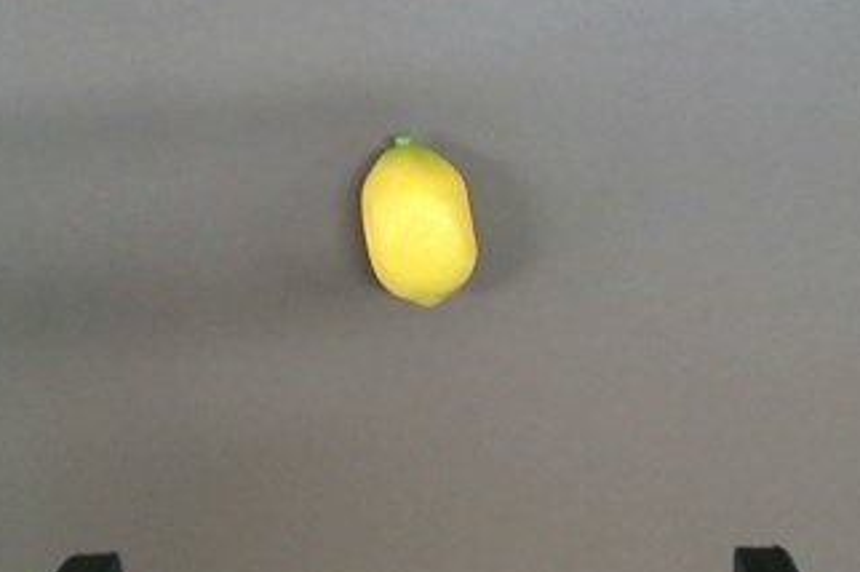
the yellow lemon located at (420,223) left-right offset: 2.8 cm to the left.
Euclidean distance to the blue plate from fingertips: Blue plate not visible.
